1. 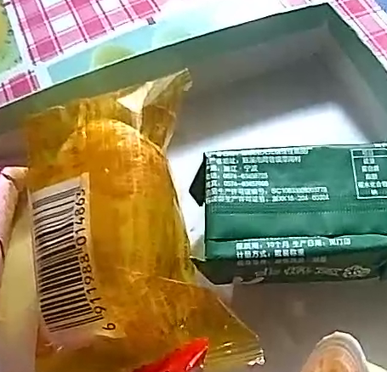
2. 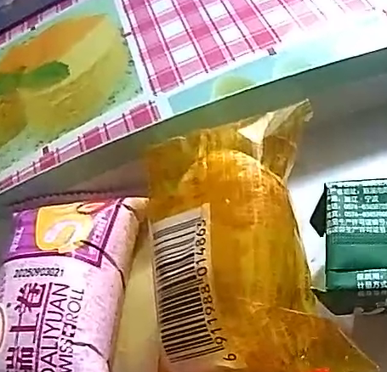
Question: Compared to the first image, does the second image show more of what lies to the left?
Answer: yes

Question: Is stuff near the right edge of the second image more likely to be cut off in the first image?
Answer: no

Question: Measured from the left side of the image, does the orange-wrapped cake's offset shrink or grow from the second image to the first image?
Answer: shrink

